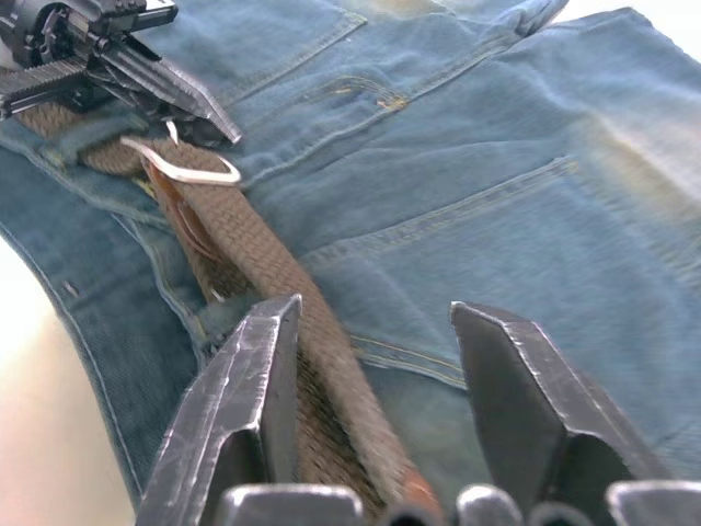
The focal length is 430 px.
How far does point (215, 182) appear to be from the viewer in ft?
0.612

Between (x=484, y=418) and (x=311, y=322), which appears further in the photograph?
(x=311, y=322)

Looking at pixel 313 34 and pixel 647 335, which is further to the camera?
pixel 313 34

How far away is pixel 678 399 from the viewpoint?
0.187 m

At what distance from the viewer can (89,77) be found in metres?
0.213

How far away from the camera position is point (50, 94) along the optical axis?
0.201m

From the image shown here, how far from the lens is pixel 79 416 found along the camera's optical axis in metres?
0.146

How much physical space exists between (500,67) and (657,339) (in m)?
0.207

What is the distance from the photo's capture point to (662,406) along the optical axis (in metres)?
0.185

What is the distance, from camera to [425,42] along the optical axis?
0.318 metres

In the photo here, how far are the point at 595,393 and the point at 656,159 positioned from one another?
0.913ft

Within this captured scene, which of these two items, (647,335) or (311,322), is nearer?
(311,322)

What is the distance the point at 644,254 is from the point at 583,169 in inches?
2.50

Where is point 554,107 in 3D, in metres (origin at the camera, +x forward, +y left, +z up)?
(0.288, -0.138, 0.104)

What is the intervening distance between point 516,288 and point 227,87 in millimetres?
207

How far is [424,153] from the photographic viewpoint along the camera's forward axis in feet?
0.825

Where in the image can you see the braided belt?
[279, 289]

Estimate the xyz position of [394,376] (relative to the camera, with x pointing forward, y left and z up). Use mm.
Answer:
(179, -18, -48)
